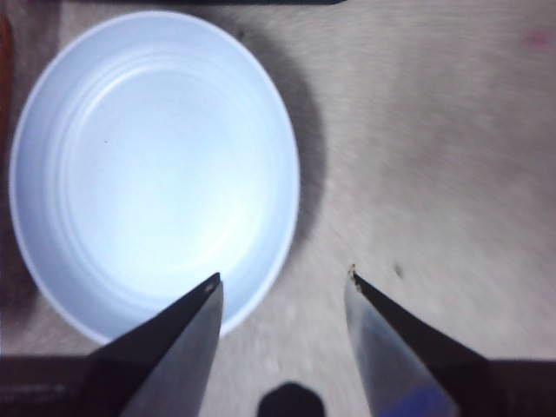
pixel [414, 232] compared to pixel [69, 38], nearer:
Pixel [414, 232].
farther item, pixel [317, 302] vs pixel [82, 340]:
Pixel [82, 340].
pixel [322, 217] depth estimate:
230mm.
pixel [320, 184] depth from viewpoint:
230mm.
